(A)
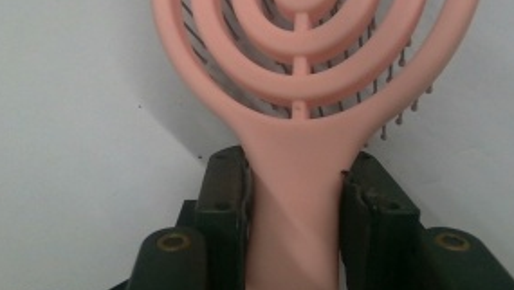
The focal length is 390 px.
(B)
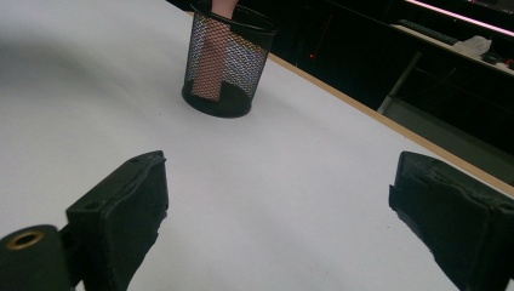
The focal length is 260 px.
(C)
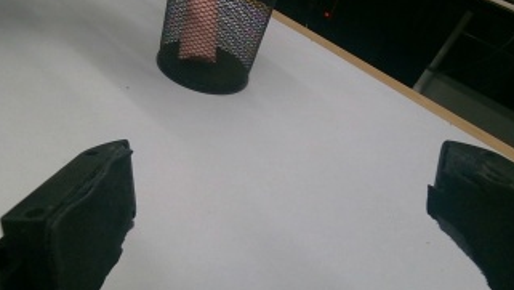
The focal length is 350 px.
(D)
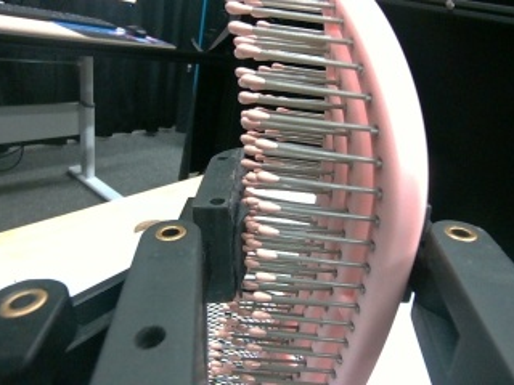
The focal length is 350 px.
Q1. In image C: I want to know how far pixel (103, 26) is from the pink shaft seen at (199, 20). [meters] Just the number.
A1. 0.121

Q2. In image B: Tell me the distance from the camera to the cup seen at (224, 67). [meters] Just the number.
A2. 0.262

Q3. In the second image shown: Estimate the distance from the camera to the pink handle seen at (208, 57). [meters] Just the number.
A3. 0.259

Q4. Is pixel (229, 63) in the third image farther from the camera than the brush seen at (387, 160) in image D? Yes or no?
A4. yes

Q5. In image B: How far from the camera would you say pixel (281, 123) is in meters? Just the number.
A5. 0.318

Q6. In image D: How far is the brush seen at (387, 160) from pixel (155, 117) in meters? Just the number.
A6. 2.520

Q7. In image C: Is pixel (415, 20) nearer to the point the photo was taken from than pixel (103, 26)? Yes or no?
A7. no

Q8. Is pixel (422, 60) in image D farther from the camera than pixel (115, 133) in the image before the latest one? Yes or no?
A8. yes

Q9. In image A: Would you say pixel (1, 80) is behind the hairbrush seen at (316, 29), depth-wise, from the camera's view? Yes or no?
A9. yes

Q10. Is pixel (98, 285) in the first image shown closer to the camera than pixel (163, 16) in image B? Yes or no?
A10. yes

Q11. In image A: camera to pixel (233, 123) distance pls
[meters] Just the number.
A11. 0.086

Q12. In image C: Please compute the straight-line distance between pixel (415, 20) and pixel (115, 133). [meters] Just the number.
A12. 1.650

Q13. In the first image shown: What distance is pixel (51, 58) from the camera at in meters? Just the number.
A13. 0.119

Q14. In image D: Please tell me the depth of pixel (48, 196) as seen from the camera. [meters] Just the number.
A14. 1.587

